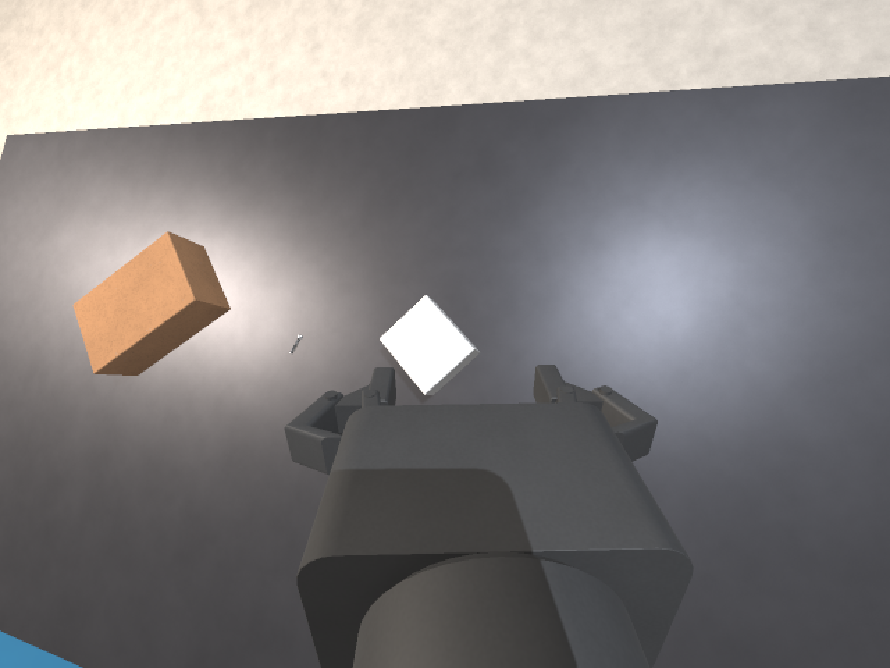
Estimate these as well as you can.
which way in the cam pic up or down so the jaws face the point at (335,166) Shift up, then it points at the point at (335,166).
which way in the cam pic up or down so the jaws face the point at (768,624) Shift down, then it points at the point at (768,624).
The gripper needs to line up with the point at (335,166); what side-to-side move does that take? I'd say 14 cm to the left.
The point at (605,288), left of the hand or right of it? Right!
